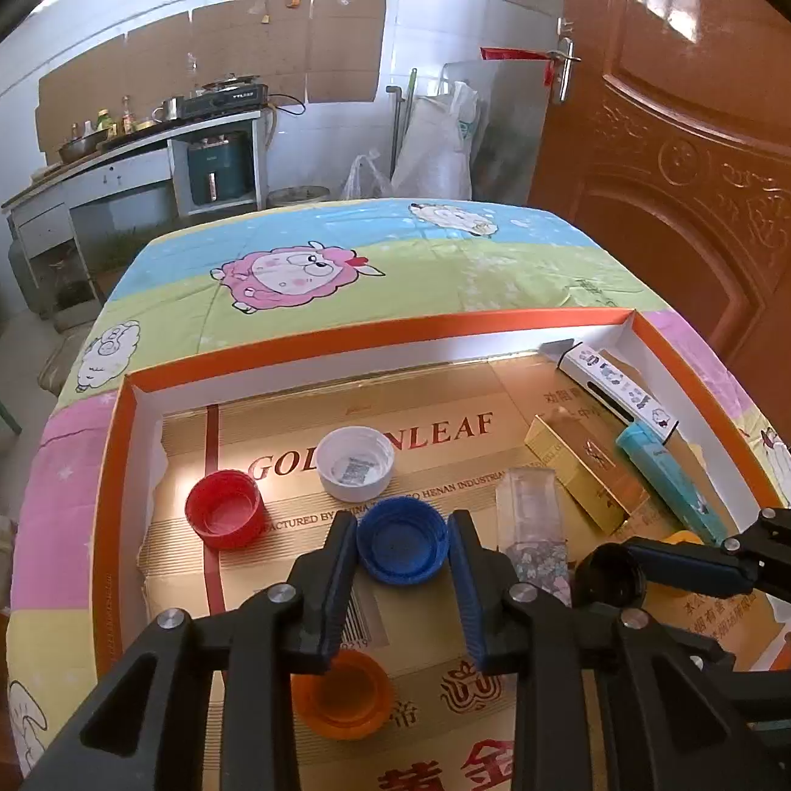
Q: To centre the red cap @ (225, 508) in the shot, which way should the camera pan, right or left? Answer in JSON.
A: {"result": "left"}
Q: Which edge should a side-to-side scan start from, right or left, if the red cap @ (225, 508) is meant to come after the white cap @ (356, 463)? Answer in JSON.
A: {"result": "right"}
